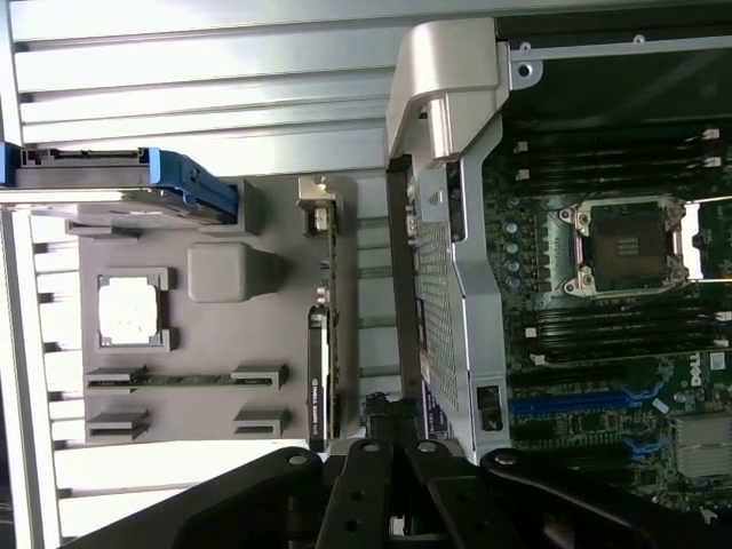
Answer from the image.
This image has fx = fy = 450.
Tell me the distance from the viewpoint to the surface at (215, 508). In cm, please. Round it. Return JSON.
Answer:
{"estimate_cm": 8}
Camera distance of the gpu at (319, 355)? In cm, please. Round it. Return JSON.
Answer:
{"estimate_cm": 28}
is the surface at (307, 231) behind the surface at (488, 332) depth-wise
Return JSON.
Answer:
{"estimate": true}
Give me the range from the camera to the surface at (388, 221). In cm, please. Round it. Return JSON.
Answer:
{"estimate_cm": 36}
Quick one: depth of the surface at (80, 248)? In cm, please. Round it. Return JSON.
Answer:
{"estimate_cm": 35}
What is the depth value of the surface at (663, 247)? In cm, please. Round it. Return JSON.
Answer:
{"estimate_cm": 34}
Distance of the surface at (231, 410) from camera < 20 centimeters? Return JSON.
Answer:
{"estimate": false}
